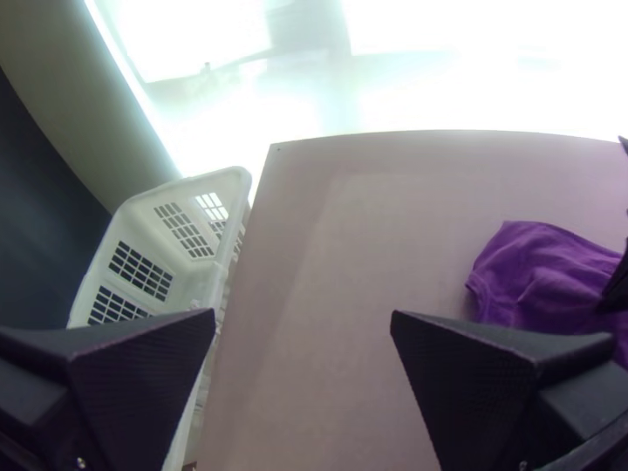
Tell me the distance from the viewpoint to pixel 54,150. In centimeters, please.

84.0 centimeters.

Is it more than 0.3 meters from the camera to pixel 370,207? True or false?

True.

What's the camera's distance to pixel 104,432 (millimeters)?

42 millimeters.

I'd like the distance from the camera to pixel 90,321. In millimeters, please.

510 millimeters.

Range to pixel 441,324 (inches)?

3.0 inches.

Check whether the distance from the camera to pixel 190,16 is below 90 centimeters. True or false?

True.

